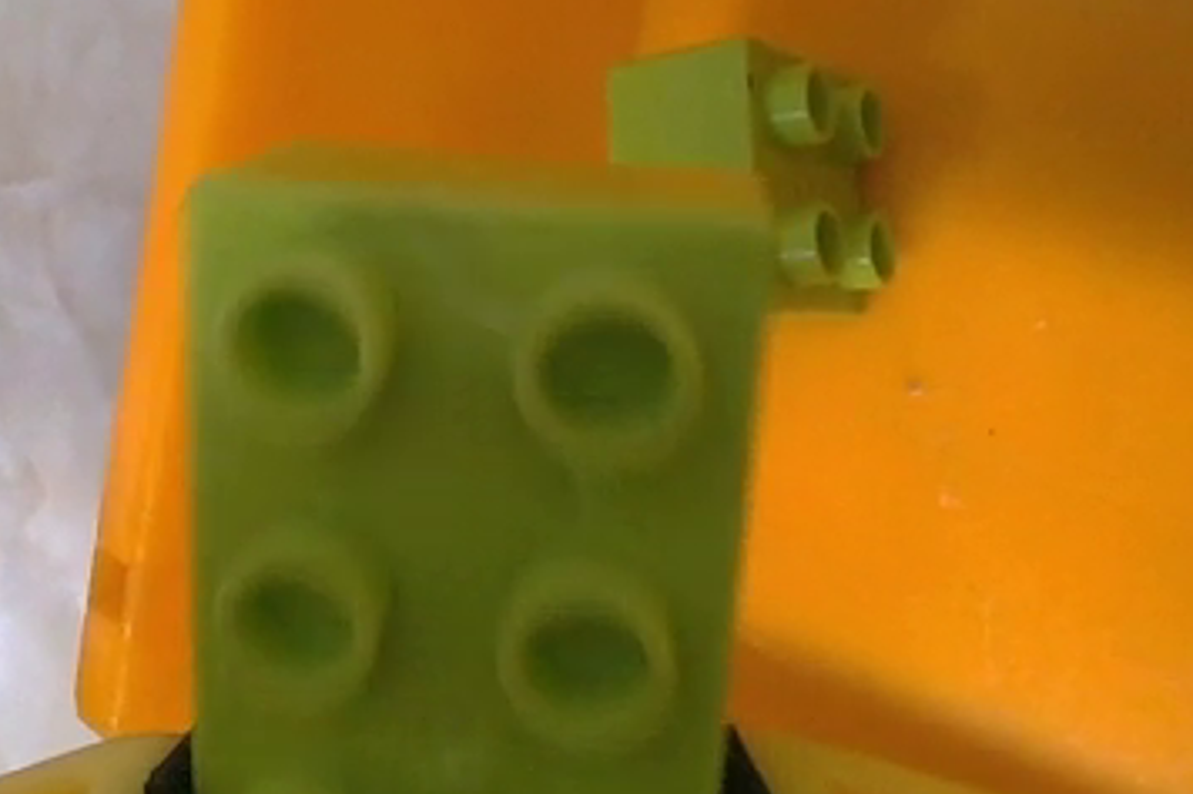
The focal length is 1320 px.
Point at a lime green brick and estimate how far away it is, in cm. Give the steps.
Pixel: (470, 386)
Endpoints: (196, 623), (732, 623)
Apparent size = 732 - 196 = 536 px
Physical size: about 3.0 cm
Distance = focal length * physical size / apparent size = 1320 * 3.0 / 536 = 7.4 cm
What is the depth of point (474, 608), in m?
0.073
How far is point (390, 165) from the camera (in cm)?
7.4
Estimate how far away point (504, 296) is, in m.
0.067
